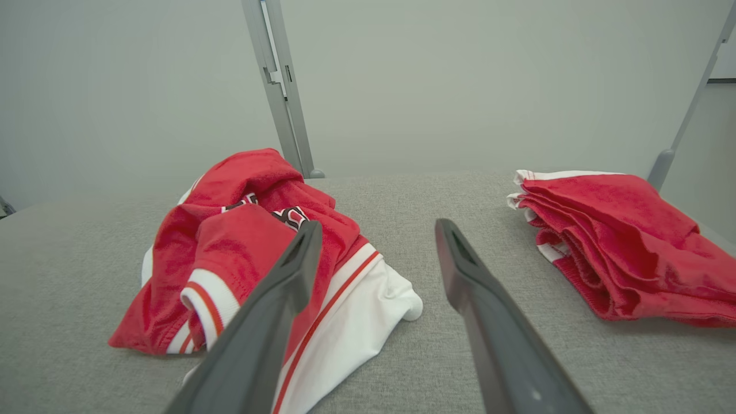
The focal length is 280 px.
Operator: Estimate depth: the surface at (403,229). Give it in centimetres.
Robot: Roughly 30.2 cm.
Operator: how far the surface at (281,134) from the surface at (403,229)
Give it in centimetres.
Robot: About 54.4 cm apart.
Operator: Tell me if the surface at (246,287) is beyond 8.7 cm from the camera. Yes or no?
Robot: yes
